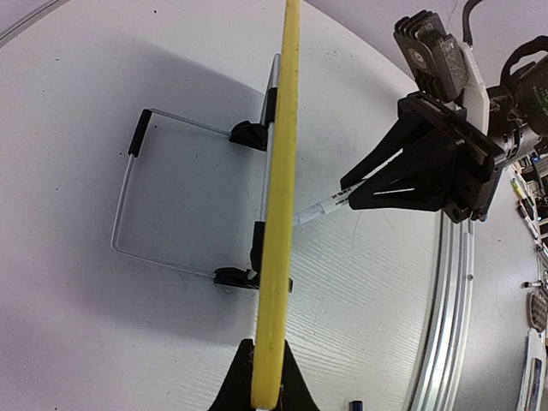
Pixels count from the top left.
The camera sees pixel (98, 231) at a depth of 233 millimetres.
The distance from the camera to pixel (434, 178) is 192 millimetres.
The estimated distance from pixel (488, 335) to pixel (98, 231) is 599 millimetres.
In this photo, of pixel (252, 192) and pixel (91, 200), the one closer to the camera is pixel (91, 200).
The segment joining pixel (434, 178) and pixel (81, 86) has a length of 365 millimetres.
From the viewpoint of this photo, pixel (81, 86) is 272 millimetres away.
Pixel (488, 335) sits 373 millimetres from the camera.
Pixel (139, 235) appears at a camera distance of 247 millimetres.
